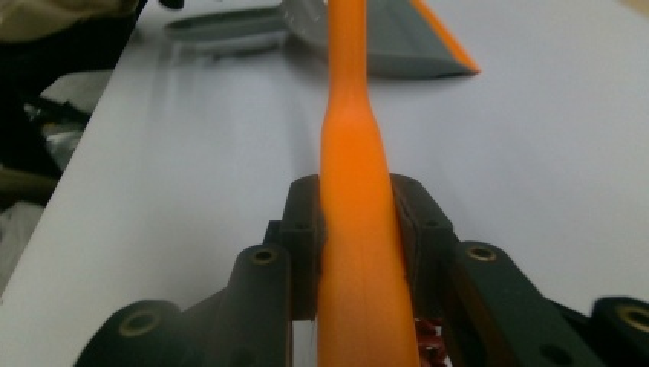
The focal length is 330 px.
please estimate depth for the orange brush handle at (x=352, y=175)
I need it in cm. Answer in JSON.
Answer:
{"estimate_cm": 9.3}
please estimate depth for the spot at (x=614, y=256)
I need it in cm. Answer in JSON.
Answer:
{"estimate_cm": 16.4}
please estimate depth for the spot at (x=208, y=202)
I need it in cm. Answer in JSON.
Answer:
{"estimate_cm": 20.8}
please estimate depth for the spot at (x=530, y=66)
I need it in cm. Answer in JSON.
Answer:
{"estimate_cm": 26.9}
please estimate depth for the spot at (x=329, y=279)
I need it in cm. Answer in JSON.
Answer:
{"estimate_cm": 7.7}
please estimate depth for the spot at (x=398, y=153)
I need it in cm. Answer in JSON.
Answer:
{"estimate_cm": 22.1}
